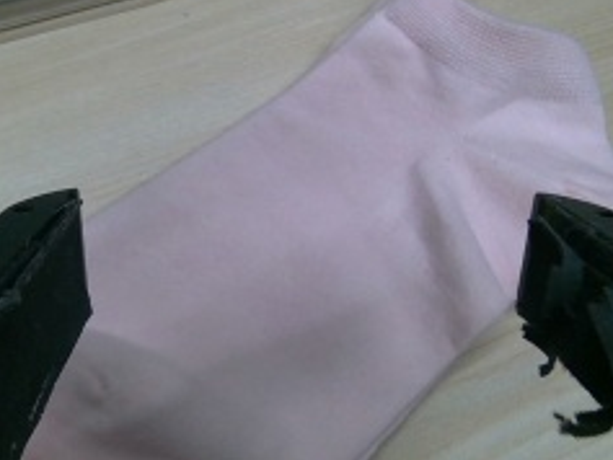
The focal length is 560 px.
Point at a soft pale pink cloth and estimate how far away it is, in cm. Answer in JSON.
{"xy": [303, 264], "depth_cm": 14.6}
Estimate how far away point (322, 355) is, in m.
0.137
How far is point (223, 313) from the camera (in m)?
0.139
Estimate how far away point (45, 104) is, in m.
0.155
